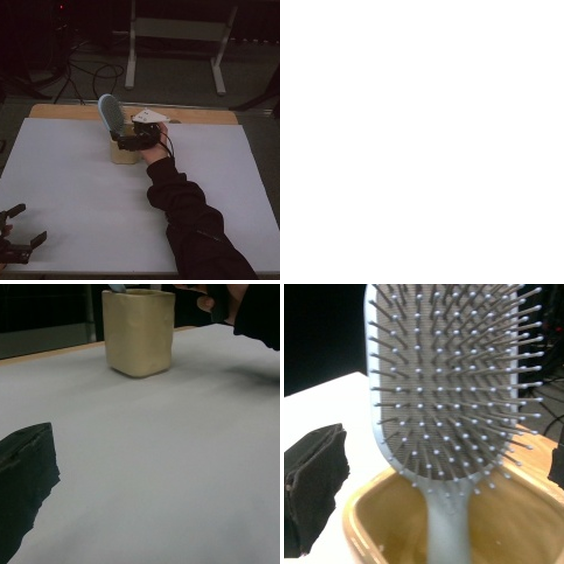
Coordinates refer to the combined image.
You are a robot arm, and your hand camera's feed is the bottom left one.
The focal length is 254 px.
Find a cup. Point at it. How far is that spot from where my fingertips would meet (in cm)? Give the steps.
Where the fingertips would meet: pixel (178, 441), depth: about 11.4 cm
Cup: pixel (139, 332), depth: about 33.5 cm
Forward = object depth - fingertip depth = 33.5 - 11.4 = 22.1 cm
Right of the fingertips: about -3.2 cm
Down from the fingertips: about -12.9 cm
Straight-line distance = sqrt(forward^2 + right^2 + down^2) = sqrt(22.1^2 + (-3.2)^2 + (-12.9)^2) = 25.8 cm
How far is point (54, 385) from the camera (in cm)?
34.3
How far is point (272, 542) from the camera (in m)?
0.16
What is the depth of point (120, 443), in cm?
23.7
